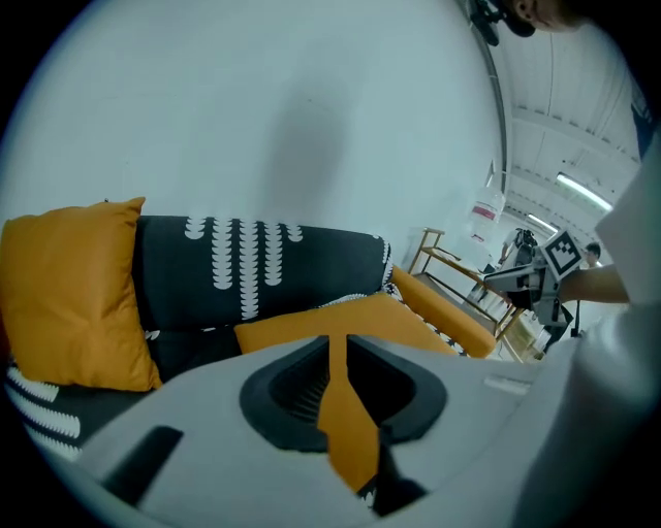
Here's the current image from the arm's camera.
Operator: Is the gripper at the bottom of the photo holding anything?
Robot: No, it doesn't appear to be holding anything.
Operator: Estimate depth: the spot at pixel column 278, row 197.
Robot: 41.2 cm.
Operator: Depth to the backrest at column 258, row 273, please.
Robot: 39.2 cm.
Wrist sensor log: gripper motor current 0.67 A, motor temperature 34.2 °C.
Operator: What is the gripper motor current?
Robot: The gripper motor current is 0.67 A.
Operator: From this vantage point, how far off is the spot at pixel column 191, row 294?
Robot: 29.7 cm.
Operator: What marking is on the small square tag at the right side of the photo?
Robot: A black and white blocky pattern
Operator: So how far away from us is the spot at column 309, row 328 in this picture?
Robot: 35.7 cm.
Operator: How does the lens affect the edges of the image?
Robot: Fisheye distortion with dark, rounded corners
